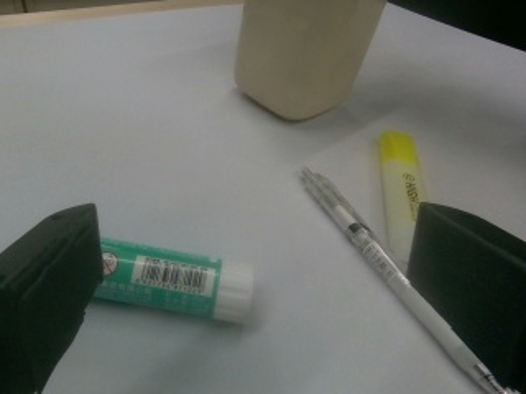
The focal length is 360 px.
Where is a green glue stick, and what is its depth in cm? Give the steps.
Pixel: (171, 281)
Edges: (170, 310), (180, 253)
Size in pixels = sqrt((180 - 170)**2 + (310 - 253)**2) = 58 px
Actual size ~ 2.3 cm
Distance = focal length * actual size / size in pixels = 360 * 2.3 / 58 = 14.3 cm
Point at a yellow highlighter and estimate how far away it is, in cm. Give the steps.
Pixel: (400, 192)
Edges: (383, 201), (423, 196)
Size in pixels = sqrt((423 - 383)**2 + (201 - 196)**2) = 40 px
Actual size ~ 2.3 cm
Distance = focal length * actual size / size in pixels = 360 * 2.3 / 40 = 20.7 cm
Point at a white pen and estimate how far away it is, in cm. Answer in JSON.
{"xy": [380, 263], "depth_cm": 18.2}
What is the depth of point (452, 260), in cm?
7.7
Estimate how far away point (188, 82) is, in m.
0.313
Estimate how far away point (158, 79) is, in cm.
31.1
